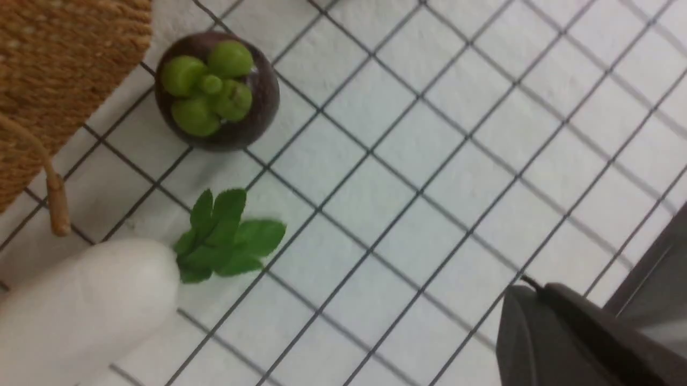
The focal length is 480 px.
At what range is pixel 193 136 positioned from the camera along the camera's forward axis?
238 millimetres

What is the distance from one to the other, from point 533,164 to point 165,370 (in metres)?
0.259

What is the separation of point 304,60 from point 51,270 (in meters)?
0.185

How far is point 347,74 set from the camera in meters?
0.311

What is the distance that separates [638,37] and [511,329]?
1.042 feet

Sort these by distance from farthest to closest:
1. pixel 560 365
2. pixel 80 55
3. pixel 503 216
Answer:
pixel 503 216 > pixel 80 55 > pixel 560 365

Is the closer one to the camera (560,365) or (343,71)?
(560,365)

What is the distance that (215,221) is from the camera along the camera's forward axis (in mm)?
268

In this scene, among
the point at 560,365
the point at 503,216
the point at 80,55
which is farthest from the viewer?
the point at 503,216

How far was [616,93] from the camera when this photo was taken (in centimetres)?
32.8

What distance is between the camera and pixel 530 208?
1.022 ft

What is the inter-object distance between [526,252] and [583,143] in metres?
0.083

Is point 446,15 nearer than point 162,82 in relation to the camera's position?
No

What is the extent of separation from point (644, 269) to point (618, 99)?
0.114 metres

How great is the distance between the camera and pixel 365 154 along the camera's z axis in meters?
0.305

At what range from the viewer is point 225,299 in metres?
0.288

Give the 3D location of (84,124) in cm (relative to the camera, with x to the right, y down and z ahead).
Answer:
(-15.4, -4.4, 28.6)

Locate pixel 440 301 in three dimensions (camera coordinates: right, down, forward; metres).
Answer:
(0.058, 0.063, 0.300)

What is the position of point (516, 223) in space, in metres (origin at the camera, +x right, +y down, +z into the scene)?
(0.108, 0.016, 0.310)

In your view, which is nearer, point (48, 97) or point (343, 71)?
point (48, 97)

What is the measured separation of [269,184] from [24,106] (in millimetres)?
130

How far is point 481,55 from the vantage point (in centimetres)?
32.4

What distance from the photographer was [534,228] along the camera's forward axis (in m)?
0.310
